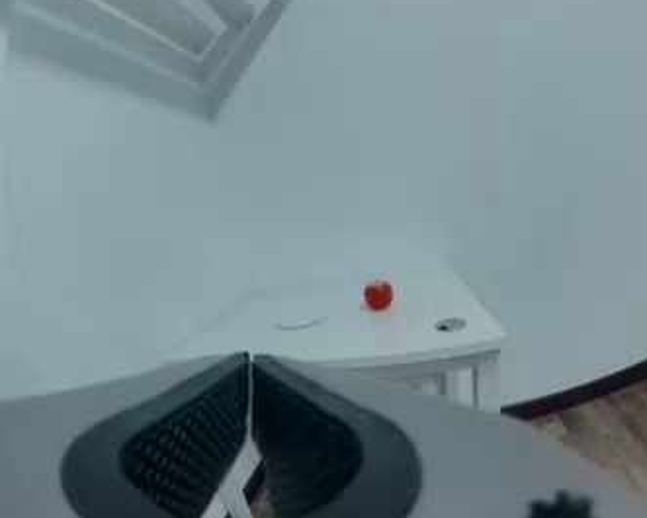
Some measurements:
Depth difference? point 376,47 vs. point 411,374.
41.5 cm
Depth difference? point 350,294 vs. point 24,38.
67.1 cm
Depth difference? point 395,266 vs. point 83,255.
59.7 cm
